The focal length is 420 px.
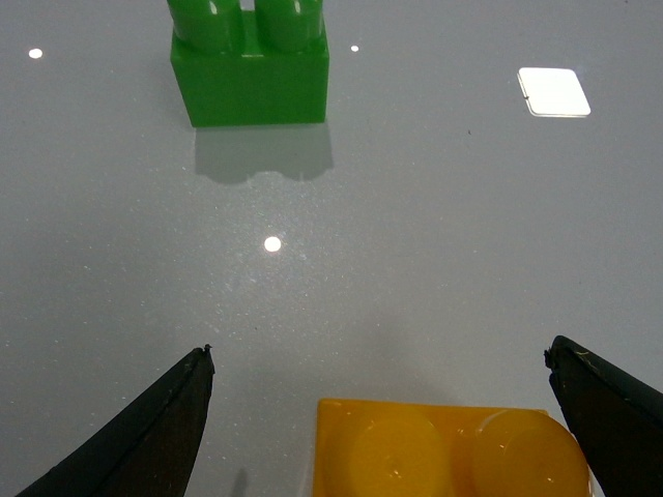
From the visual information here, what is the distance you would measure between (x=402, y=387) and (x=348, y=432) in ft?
0.21

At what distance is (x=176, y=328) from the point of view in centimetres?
15.5

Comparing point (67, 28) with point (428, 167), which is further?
point (67, 28)

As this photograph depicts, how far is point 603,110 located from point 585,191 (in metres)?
0.06

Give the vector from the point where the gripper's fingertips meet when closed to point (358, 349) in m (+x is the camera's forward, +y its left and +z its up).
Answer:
(0.055, -0.002, -0.014)

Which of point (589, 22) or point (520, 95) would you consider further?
point (589, 22)

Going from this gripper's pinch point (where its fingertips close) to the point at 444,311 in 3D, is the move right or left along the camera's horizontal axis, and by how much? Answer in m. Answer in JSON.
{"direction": "right", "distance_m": 0.037}

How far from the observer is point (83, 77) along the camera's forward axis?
0.696 feet

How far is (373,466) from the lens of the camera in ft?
0.28

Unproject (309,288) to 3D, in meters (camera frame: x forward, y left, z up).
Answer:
(0.167, 0.009, -0.014)

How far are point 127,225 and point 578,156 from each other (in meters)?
0.22

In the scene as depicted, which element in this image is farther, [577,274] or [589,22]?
[589,22]

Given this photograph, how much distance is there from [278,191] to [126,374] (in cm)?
9.6

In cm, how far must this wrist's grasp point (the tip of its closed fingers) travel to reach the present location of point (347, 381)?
5.5

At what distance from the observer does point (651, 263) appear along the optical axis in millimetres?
184

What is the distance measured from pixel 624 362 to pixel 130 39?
0.940 ft

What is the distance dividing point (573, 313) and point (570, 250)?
31 mm

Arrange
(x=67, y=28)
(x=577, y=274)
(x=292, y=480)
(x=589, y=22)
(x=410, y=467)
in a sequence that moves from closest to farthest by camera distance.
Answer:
1. (x=410, y=467)
2. (x=292, y=480)
3. (x=577, y=274)
4. (x=67, y=28)
5. (x=589, y=22)

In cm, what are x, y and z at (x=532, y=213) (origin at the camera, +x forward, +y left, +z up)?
(19.2, -9.4, 1.9)

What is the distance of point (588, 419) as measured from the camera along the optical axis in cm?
8.6

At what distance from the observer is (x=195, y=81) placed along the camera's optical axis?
6.94 inches

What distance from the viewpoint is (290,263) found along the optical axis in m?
0.17

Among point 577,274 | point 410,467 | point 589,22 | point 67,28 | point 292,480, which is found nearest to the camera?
point 410,467

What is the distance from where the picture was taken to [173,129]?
0.654 feet

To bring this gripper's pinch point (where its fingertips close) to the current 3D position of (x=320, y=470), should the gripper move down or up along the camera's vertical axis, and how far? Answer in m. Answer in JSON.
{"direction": "down", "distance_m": 0.027}

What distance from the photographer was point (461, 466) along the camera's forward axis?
93 mm

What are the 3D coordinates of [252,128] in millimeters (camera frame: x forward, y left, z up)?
(203, 39, 62)
